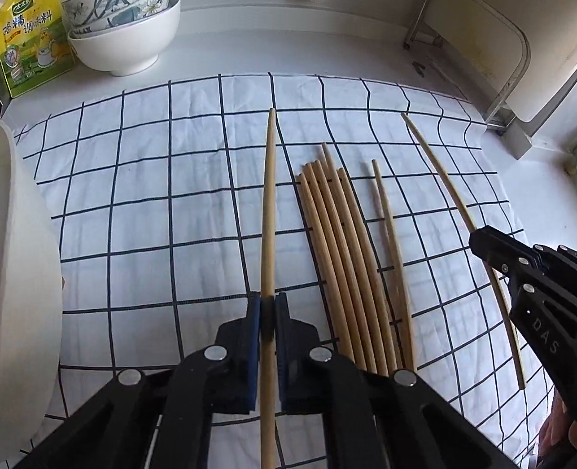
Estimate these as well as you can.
measured depth of the checked cloth at (x=160, y=209) - 0.180 meters
measured depth of the surface at (x=343, y=54) - 0.319 meters
measured depth of the single chopstick at (x=399, y=273) - 0.188 meters
measured depth of the surface at (x=116, y=48) - 0.185 meters
measured depth of the surface at (x=250, y=279) - 0.171 meters
measured depth of the surface at (x=296, y=80) - 0.225 meters
the surface at (x=402, y=234) z distance from camera - 0.205 meters
dist the single chopstick at (x=399, y=273) to the checked cloth at (x=160, y=209) - 0.178 meters
